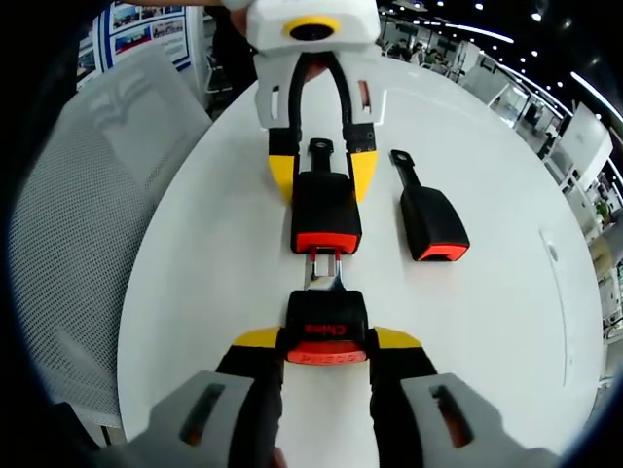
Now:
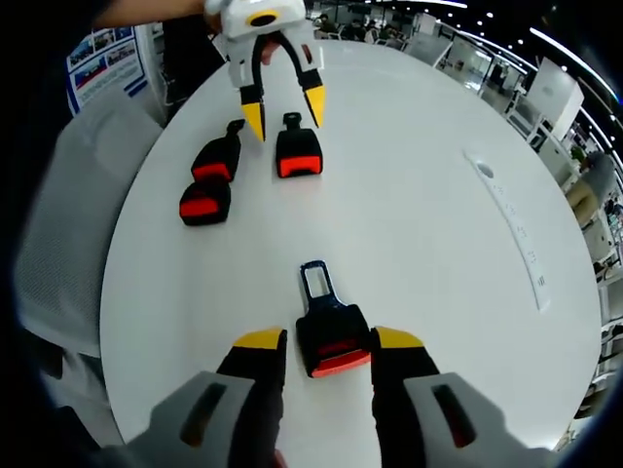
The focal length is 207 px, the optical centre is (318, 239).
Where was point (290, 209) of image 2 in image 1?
[425, 310]
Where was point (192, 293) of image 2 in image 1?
[291, 416]
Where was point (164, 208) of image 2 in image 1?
[225, 263]
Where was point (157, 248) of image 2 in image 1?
[217, 334]
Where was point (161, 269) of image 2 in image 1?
hidden
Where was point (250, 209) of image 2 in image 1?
[377, 304]
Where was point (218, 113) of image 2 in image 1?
hidden
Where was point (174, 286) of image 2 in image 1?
hidden
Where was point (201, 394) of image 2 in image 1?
on the gripper
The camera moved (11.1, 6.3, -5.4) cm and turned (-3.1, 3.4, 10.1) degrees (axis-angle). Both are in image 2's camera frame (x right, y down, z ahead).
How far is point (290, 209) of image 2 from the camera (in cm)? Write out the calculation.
Match in image 1: (425, 310)
Lens distortion: too large to triangulate
Depth ≈ 20.2 cm
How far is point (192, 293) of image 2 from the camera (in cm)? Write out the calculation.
Match in image 1: (291, 416)
Lens distortion: too large to triangulate
Depth ≈ 15.7 cm
